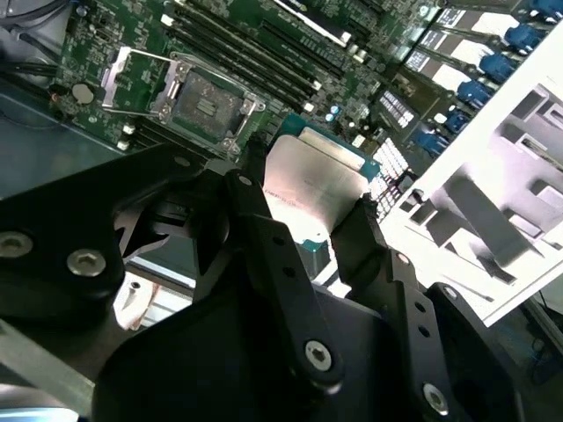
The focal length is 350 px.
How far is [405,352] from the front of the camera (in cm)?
7.5

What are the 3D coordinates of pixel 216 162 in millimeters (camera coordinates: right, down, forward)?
(-22, -17, 123)

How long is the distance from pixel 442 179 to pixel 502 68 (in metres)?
0.077

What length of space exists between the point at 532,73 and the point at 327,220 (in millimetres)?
154

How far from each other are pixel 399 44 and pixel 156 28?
227mm

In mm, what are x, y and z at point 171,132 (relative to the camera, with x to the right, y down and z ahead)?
(-115, -82, 370)

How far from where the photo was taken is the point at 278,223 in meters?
0.093

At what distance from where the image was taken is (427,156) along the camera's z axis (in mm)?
255

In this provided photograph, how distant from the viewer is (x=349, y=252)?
0.453 feet

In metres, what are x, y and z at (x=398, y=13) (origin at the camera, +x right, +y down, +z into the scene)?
(0.107, -0.177, 0.312)

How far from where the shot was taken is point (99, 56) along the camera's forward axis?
33.2 cm

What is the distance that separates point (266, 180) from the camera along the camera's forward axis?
5.51 inches

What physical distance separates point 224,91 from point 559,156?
0.383 meters

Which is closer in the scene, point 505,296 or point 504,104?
point 504,104

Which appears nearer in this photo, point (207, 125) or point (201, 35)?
point (201, 35)

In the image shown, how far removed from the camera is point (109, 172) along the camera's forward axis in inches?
3.42

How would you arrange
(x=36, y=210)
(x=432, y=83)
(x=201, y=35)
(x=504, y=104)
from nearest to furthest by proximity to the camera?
(x=36, y=210), (x=504, y=104), (x=432, y=83), (x=201, y=35)

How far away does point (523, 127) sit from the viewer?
0.377 m

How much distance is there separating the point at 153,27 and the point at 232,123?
0.113 metres

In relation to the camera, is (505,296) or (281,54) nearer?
(281,54)

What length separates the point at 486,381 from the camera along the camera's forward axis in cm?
8.7

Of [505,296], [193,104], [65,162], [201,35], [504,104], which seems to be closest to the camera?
[504,104]

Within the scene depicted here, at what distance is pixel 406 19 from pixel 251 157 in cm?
27.2
